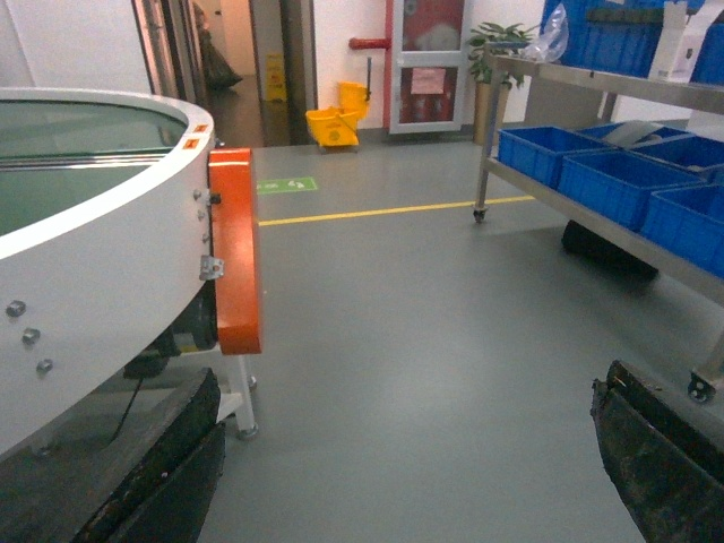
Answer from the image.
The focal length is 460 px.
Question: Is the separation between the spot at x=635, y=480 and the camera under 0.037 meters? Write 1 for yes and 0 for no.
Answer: 0

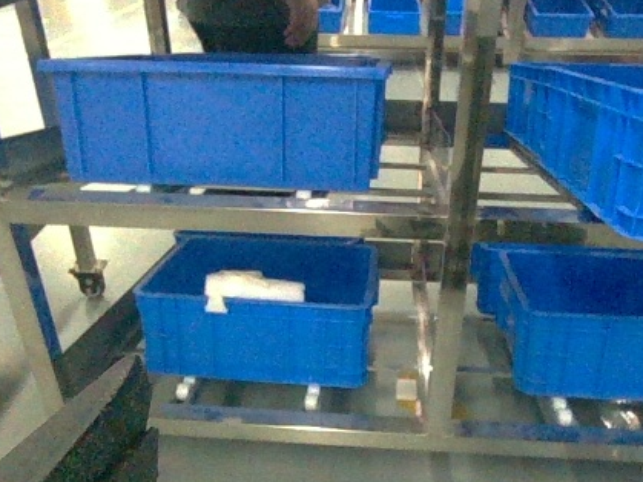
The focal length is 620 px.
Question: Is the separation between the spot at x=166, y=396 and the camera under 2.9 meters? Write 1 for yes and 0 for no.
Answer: 1

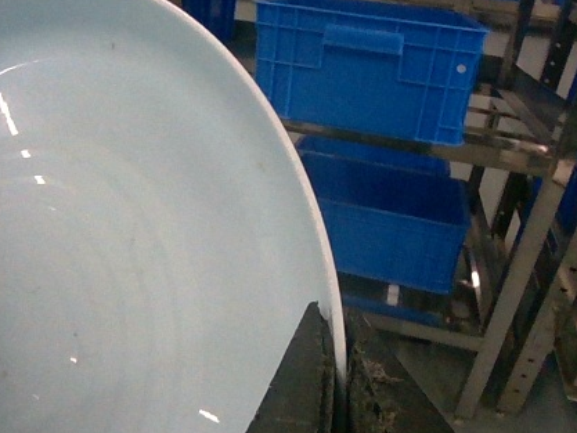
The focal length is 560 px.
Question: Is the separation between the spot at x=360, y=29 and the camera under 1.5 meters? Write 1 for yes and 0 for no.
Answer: 1

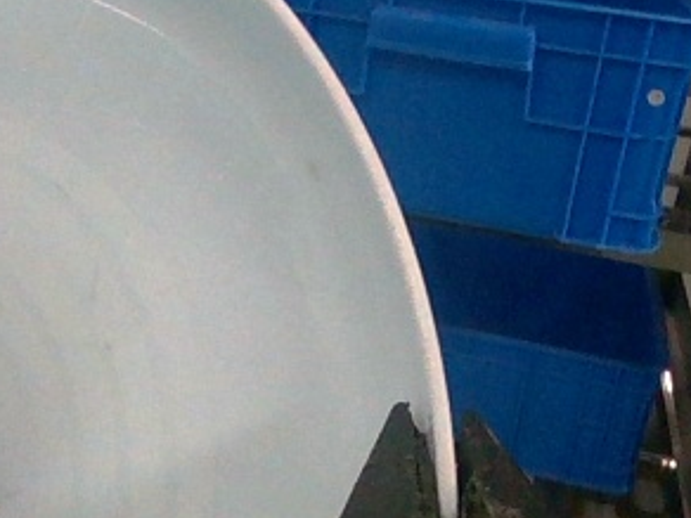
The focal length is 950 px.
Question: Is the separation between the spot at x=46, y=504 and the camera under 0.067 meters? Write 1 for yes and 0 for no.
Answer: 0

